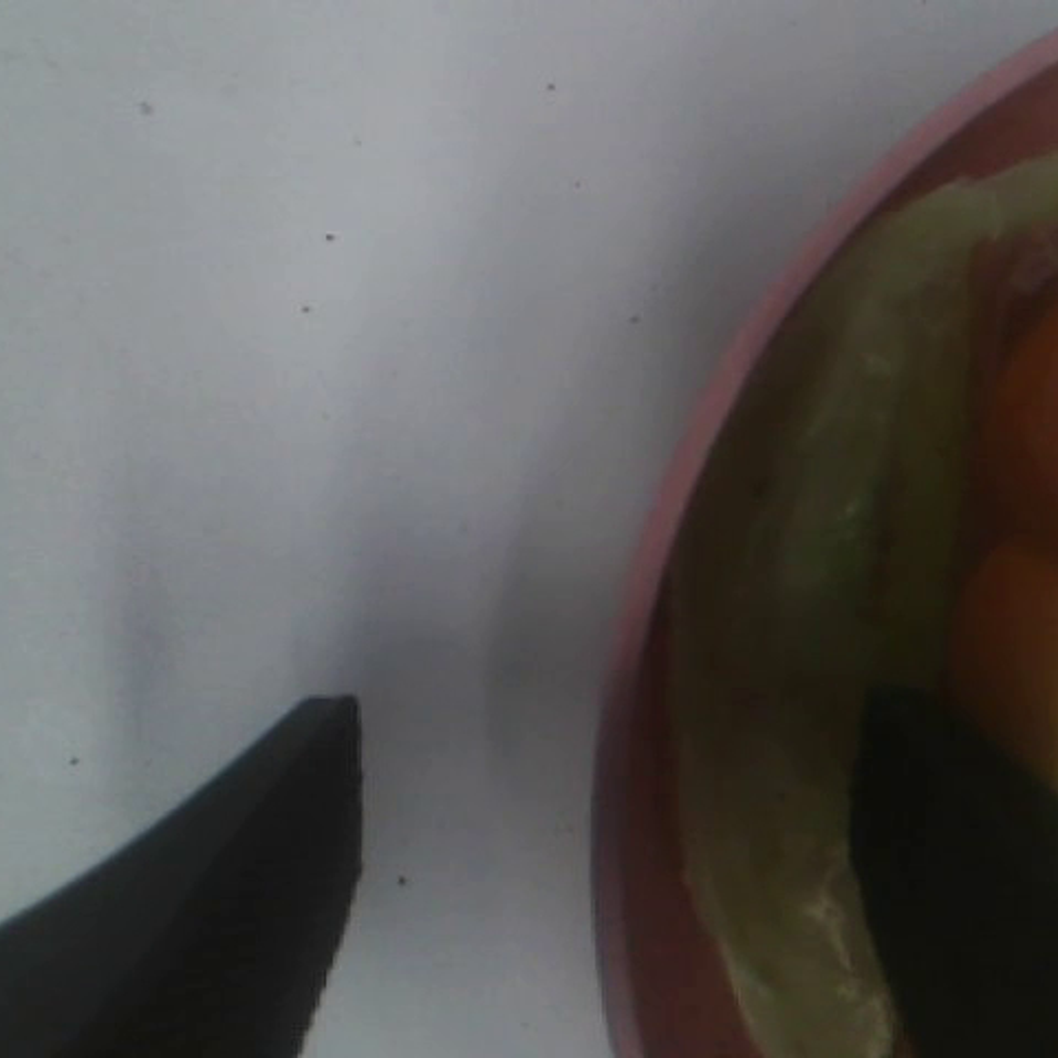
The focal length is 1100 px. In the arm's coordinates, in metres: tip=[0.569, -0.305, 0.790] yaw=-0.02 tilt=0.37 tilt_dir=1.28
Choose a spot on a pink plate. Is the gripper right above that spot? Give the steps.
Pink plate: pixel (642, 728)
Spot straight below the gripper: (576, 704)
Error right in the image ≈ 0.006 m
Error up in the image ≈ 0.001 m
Image right, in the arm's axes = (cos(yaw), sin(yaw)) = (cos(-0.02), sin(-0.02)) = (1.000, -0.020)
Image up, in the arm's axes = (-sin(yaw), cos(yaw)) = (0.020, 1.000)
Move = error right · image right + error up · image up = 0.006 · (1.000, -0.020) + 0.001 · (0.020, 1.000) = (0.006, 0.001) m
Target = tip + move = (0.569, -0.305) + (0.006, 0.001) = (0.575, -0.304) m
Length of the move = √(0.006² + 0.001²) = 0.006 m
Lined up (within 0.02 m)? 0.006 < 0.02, so yes
